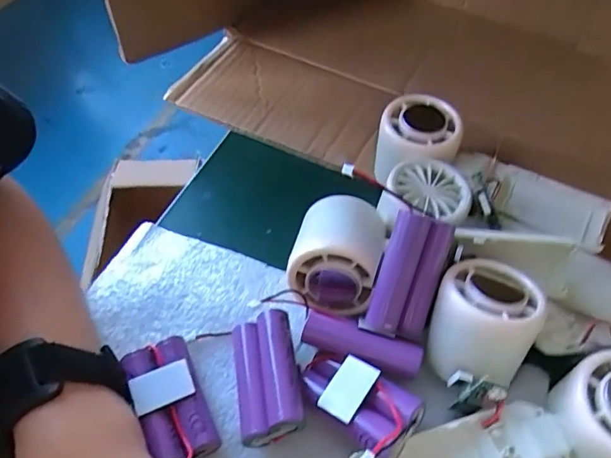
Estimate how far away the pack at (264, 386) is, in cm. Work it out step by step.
Endpoints: (262, 311), (274, 439)
Actual size: about 6.9 cm
Size in the image = sqrt((274 - 262)^2 + (439 - 311)^2) = 129 px
Focal length: about 500 px
Distance = focal length * actual size / size in the image = 500 * 6.9 / 129 = 26.7 cm
